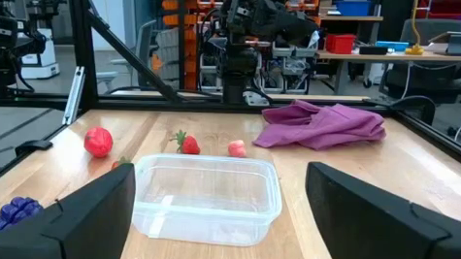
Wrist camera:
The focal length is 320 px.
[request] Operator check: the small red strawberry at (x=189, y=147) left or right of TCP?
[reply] left
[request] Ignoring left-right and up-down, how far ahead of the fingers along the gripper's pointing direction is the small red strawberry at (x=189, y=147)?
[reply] 39.5 centimeters
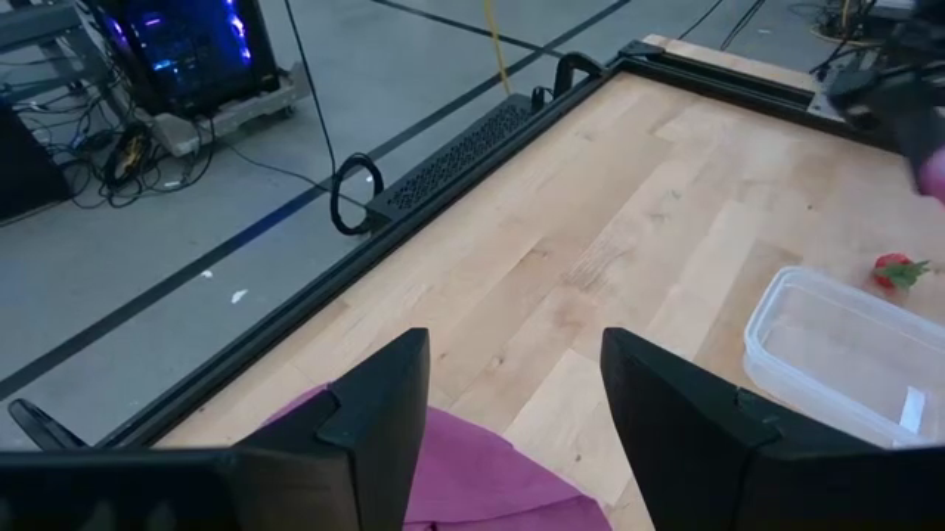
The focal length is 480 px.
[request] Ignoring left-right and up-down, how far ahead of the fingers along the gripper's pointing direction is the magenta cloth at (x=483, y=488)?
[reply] 15.3 centimeters
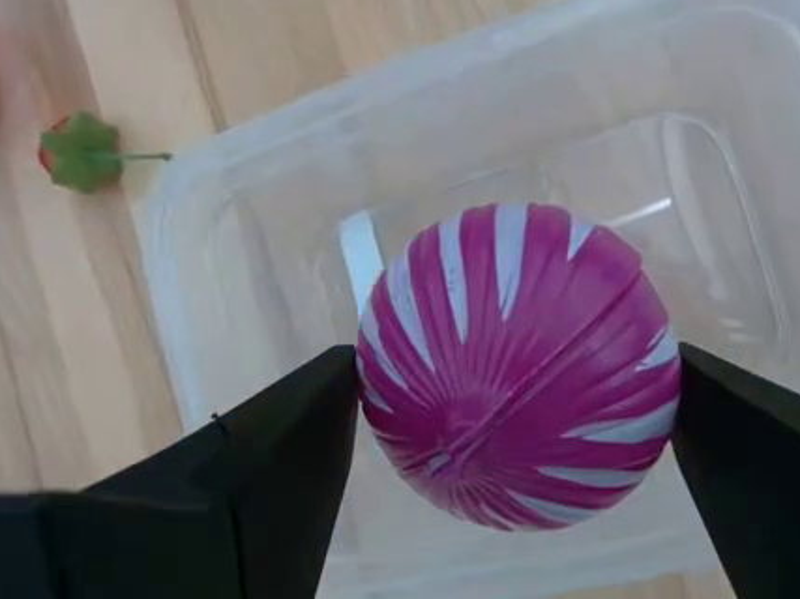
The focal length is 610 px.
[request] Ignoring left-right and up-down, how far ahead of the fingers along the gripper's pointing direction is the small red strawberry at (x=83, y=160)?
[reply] 10.8 centimeters
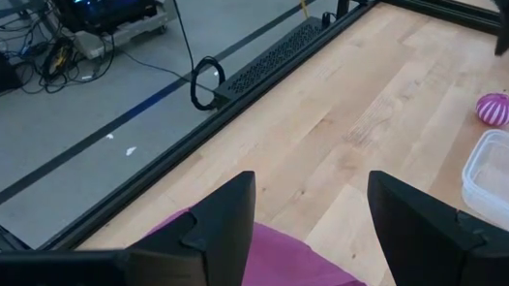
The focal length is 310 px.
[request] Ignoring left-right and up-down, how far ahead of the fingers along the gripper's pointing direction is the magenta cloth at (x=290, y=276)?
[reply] 15.3 centimeters
